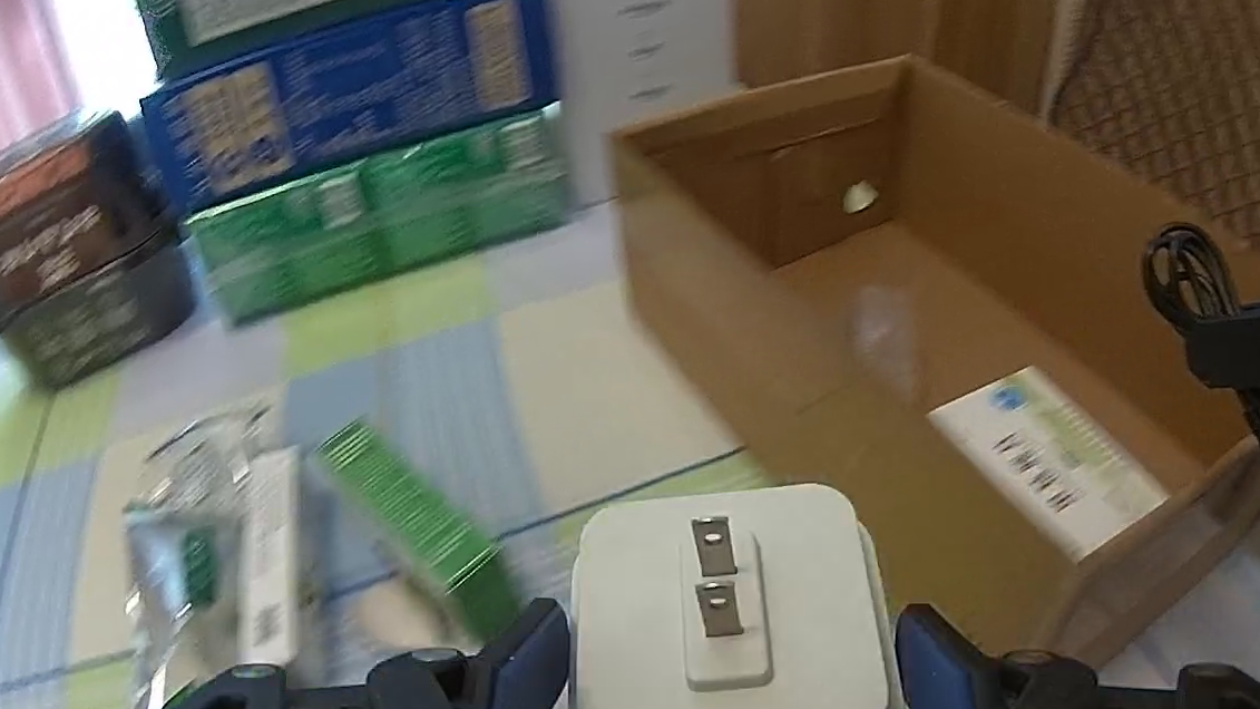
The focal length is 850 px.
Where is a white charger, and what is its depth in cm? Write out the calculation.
Pixel: (735, 679)
Edge pixels: (574, 669), (890, 637)
Size in the image = √((890 - 574)² + (669 - 637)²) = 318 px
Actual size ≈ 5.1 cm
Distance from the camera = focal length × actual size / size in the image = 850 × 5.1 / 318 = 13.6 cm
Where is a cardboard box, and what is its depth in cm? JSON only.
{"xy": [779, 206], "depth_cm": 52.6}
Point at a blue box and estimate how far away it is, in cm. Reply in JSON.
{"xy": [302, 105], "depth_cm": 45.4}
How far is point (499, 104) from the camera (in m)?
0.524
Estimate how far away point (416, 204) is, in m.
0.532
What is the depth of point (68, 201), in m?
0.399
